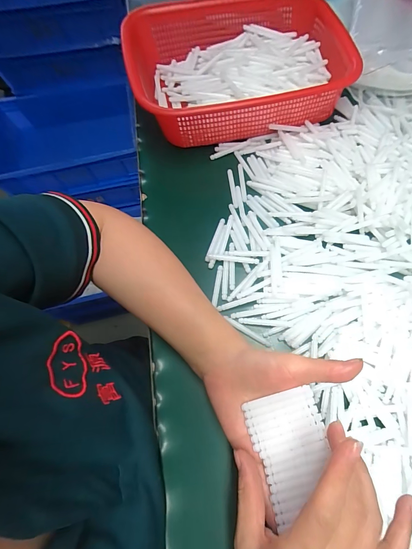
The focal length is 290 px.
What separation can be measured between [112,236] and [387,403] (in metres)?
0.32

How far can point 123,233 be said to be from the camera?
317 millimetres

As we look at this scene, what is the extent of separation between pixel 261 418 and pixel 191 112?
329 millimetres

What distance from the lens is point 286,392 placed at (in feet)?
0.72

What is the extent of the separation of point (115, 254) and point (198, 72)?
31.4cm

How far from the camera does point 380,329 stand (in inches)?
10.69

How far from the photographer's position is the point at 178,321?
0.28 meters

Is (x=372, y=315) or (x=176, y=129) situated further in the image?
(x=176, y=129)

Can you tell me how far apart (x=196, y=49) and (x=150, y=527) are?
1.905ft

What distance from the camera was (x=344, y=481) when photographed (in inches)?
5.93

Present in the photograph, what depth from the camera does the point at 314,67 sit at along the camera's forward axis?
0.41 meters

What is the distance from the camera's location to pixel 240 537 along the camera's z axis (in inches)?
7.51

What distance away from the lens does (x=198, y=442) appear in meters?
0.29

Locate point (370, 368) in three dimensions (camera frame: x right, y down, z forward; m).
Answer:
(0.169, 0.097, 0.266)

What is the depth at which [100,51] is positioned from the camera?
3.000 ft

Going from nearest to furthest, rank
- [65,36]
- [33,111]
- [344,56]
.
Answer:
[344,56], [65,36], [33,111]

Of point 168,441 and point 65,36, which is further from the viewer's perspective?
point 65,36

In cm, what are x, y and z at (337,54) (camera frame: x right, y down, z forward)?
(18.8, -30.7, 38.9)

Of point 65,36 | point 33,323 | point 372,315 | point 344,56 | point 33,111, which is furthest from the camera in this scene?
point 33,111

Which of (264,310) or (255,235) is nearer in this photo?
(264,310)

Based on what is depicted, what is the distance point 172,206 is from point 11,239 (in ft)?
0.69

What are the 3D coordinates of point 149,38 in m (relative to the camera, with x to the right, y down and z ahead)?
(-0.069, -0.321, 0.431)

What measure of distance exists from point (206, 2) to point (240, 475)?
565 millimetres
